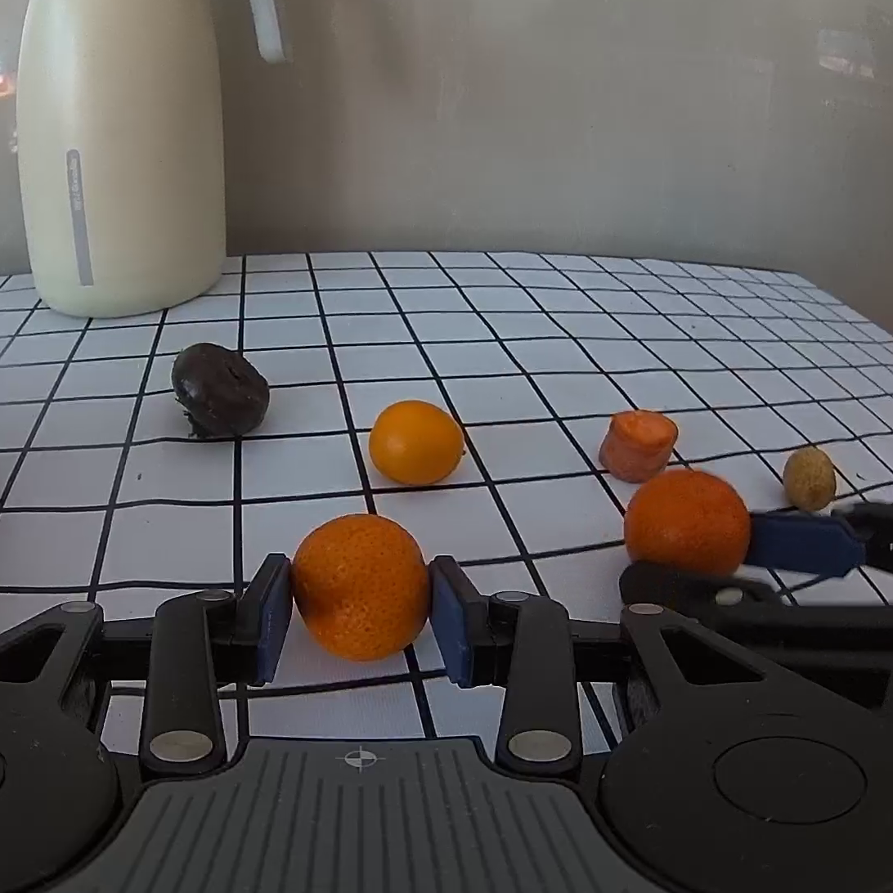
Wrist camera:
Do you know how wide the tangerine is? Round it.
Answer:
About 3 cm.
What's the length of the vector from the tangerine located at (359, 585) to the checked worktop located at (525, 365)? Round it.
Answer:
About 21 cm.
